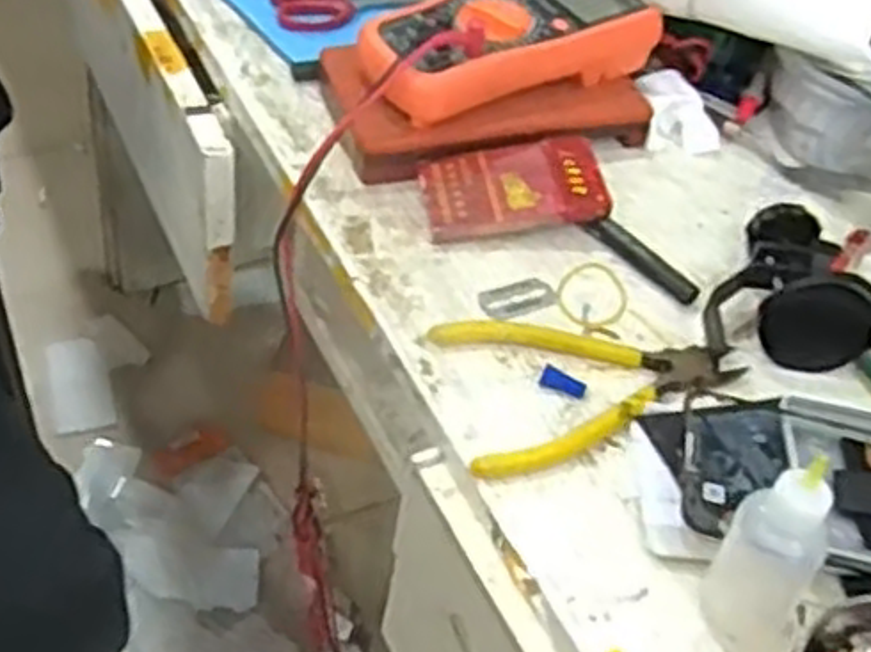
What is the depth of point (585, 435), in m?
0.551
